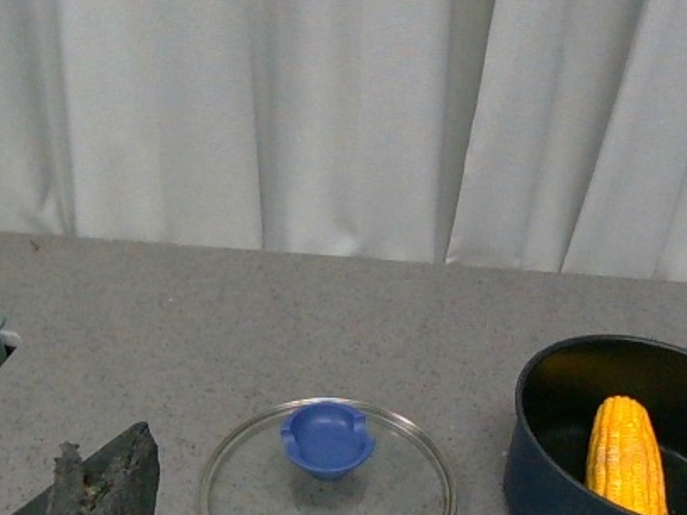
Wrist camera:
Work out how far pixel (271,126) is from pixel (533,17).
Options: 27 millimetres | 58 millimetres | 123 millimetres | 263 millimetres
263 millimetres
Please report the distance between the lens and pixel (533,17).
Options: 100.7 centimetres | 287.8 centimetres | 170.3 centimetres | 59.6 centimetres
59.6 centimetres
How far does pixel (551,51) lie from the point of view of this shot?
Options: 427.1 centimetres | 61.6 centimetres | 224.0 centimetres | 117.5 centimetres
61.6 centimetres
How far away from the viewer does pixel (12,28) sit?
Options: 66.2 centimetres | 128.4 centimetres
66.2 centimetres
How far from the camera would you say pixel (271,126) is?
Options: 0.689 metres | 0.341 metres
0.689 metres
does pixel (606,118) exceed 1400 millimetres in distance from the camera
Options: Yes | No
No
